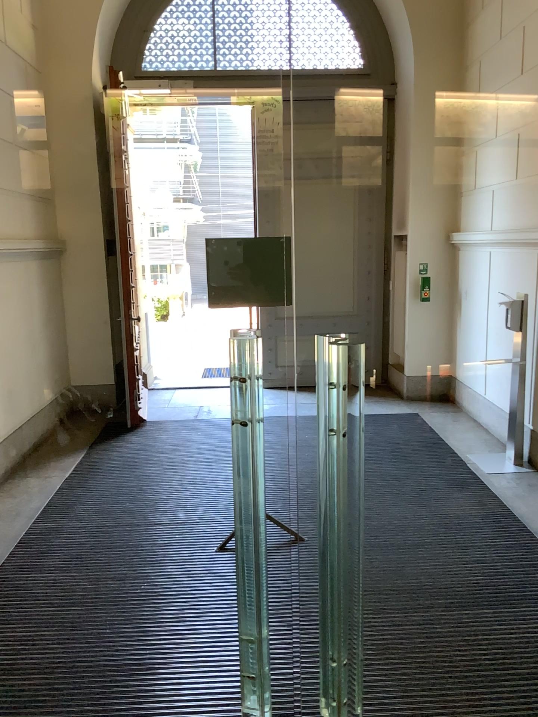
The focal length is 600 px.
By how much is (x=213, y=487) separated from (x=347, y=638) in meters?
1.93

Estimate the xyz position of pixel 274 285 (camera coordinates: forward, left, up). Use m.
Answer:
(3.47, -0.04, 0.38)

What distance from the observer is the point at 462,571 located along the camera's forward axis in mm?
3203

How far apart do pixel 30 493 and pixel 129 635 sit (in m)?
1.87

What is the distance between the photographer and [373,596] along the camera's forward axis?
118 inches

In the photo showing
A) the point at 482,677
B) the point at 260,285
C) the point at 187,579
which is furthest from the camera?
the point at 260,285

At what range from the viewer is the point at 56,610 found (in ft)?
9.63

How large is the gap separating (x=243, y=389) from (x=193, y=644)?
5.42ft

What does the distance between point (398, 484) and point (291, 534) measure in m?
1.10

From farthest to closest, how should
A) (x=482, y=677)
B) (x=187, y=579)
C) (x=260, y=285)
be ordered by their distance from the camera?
(x=260, y=285)
(x=187, y=579)
(x=482, y=677)

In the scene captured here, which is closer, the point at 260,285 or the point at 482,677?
the point at 482,677

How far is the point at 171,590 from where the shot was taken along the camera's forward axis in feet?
10.1

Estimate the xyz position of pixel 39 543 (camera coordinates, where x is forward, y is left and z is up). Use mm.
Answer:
(3570, 1370, -1156)

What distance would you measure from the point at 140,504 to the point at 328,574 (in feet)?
4.98

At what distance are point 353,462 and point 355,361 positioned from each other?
9.5 inches

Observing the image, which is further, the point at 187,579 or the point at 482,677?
the point at 187,579

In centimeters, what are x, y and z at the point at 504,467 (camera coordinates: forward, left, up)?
(450, -179, -89)

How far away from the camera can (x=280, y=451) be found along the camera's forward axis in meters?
4.99

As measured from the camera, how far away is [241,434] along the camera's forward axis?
64.1 inches

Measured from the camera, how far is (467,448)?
495cm

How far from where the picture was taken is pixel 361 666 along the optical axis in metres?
2.51

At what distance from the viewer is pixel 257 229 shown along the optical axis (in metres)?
1.66
